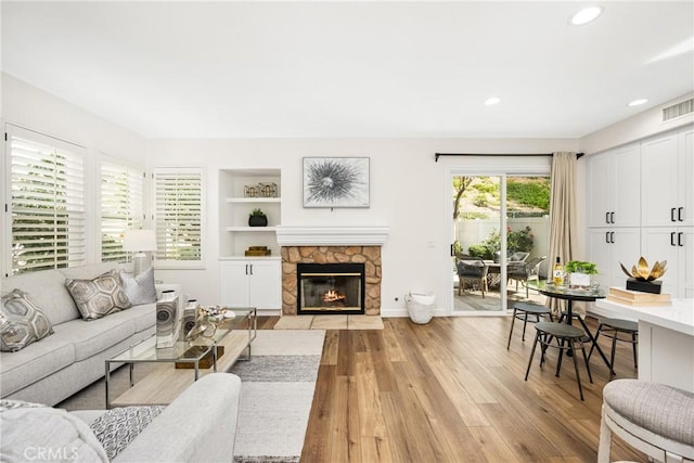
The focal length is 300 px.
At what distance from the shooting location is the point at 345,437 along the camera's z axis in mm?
1814

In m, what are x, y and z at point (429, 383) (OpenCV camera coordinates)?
(0.69, 1.26, 2.48)

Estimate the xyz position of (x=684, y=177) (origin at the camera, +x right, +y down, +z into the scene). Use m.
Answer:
(3.58, -0.58, 3.16)

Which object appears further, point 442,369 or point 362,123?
point 362,123

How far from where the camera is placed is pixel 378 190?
4496 millimetres

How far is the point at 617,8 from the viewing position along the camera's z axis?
1870 millimetres

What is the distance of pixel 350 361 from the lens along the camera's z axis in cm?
290

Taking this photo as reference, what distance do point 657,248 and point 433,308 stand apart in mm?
2644

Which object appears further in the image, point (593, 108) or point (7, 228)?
point (593, 108)

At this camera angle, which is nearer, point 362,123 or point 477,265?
point 362,123

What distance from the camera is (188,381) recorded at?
1982 mm

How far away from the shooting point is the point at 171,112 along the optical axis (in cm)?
351

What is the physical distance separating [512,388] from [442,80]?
272 cm

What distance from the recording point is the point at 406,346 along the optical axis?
3.29 meters

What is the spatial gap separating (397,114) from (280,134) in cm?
175

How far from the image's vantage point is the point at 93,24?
2020mm

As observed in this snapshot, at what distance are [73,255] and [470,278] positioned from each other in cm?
511

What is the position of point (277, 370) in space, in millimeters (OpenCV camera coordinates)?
(-632, 1253, 2693)

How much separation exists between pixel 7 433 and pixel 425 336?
11.7ft

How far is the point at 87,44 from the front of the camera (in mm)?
2244

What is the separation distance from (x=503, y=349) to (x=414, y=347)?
0.94 metres

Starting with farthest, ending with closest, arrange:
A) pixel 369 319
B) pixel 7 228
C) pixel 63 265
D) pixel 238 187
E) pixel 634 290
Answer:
pixel 238 187, pixel 369 319, pixel 63 265, pixel 7 228, pixel 634 290

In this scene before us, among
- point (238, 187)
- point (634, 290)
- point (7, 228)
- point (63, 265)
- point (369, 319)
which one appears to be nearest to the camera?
point (634, 290)
